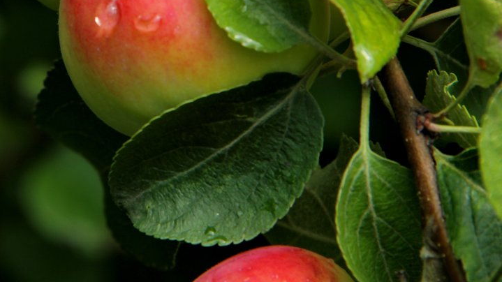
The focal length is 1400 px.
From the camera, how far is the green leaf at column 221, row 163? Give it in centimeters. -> 34.1 centimeters.
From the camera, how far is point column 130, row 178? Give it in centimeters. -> 34.2 centimeters.
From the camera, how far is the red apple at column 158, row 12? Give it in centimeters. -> 32.9 centimeters.
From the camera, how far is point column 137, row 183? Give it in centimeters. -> 34.3 centimeters.
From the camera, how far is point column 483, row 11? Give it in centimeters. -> 31.4 centimeters.
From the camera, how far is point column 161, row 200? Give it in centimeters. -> 34.2 centimeters.
